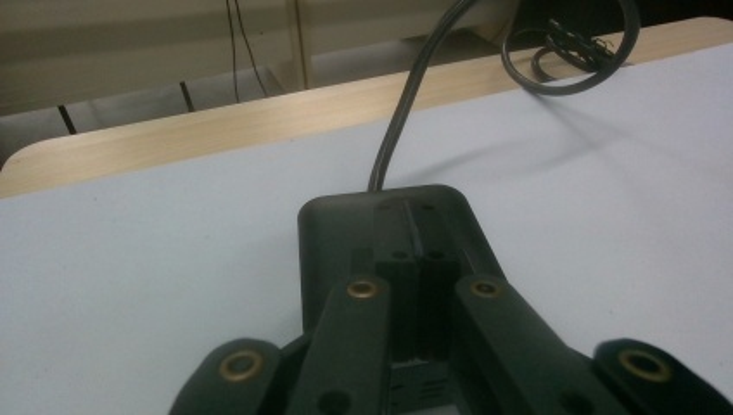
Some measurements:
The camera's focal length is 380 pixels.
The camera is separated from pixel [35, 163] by 27.3 centimeters.
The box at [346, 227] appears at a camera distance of 10.2 centimeters.
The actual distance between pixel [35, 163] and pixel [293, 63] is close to 117.7 centimeters.
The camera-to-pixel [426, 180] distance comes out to 22.7 centimeters.
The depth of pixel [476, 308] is 6.8 centimeters.
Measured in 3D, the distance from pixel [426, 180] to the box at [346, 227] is 13.3 centimeters.
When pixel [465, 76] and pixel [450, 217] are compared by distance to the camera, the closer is pixel [450, 217].
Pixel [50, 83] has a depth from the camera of 108.5 centimeters.
